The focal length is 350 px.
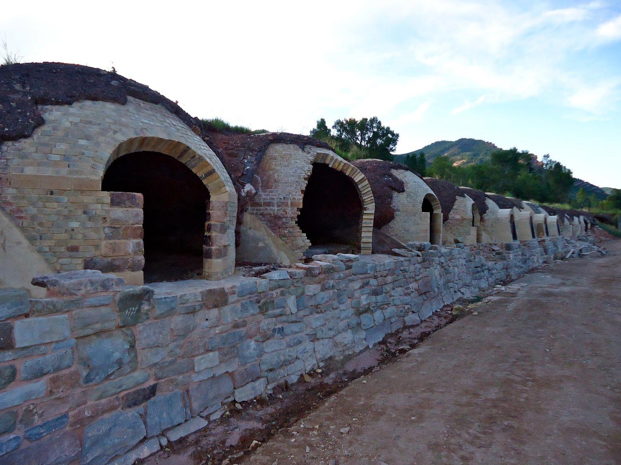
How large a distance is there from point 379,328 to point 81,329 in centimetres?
473

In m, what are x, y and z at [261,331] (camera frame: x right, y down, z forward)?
(-0.62, 1.24, 4.30)

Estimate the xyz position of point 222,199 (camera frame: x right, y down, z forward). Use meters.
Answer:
(-1.36, -0.52, 5.39)

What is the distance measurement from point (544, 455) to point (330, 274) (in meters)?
3.21

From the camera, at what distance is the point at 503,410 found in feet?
12.3

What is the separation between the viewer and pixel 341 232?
1009 cm

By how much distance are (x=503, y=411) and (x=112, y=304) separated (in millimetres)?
4097

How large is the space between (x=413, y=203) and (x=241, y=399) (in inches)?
345

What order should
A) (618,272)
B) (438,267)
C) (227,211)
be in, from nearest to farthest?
(227,211), (438,267), (618,272)

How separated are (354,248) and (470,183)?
88.1ft

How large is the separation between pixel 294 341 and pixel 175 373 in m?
1.66

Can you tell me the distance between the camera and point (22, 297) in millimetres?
2482

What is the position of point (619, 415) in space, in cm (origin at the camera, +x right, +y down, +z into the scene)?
(317, 188, 355)

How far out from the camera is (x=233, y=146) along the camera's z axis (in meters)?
7.77

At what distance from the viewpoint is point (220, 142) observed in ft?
26.0

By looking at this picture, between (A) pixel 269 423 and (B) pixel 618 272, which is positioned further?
(B) pixel 618 272

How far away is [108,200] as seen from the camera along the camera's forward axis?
4.04 m

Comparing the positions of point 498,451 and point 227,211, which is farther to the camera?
point 227,211

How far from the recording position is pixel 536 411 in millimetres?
3680

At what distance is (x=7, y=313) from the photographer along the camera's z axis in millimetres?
2408

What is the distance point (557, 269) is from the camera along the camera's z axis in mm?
14617

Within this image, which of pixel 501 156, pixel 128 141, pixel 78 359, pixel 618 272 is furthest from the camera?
pixel 501 156
